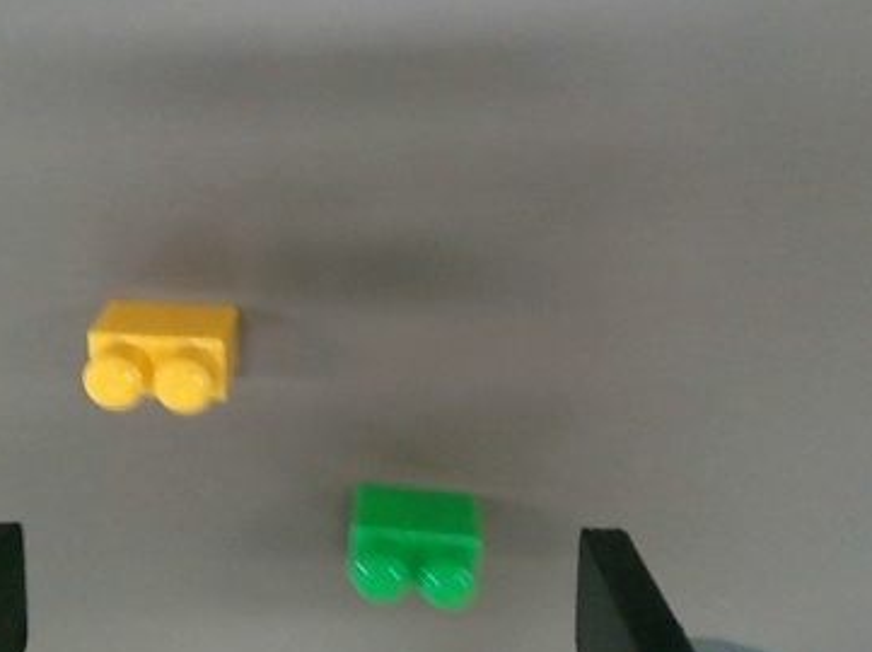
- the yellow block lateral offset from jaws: 8 centimeters left
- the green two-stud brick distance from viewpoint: 45 centimeters
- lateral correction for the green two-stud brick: right
